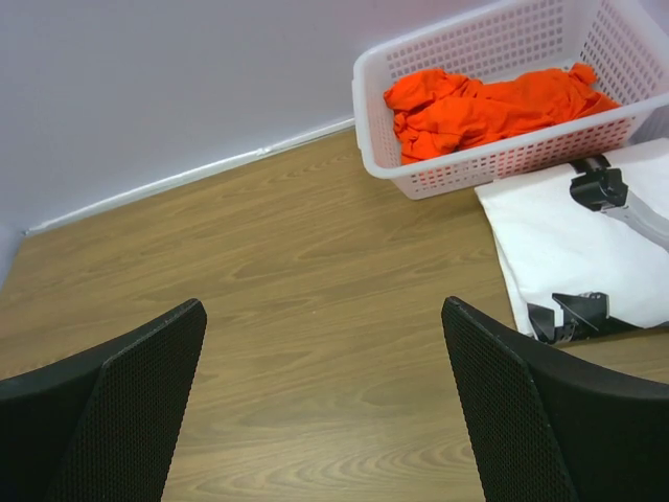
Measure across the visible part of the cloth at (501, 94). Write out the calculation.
Physical span ~ 27.4 cm
Edges: (395, 122), (593, 71)
Span in the image = sqrt((593 - 395)**2 + (122 - 71)**2) = 204 px
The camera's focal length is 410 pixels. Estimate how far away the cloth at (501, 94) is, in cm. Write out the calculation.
Distance from the camera = focal length * physical span / span in the image = 410 * 27.4 / 204 = 55.1 cm
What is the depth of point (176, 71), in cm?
62.8
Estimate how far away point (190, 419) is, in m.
0.521
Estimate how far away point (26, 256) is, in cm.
84.8
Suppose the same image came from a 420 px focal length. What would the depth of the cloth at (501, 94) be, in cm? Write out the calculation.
Distance from the camera = focal length * physical span / span in the image = 420 * 27.4 / 204 = 56.4 cm
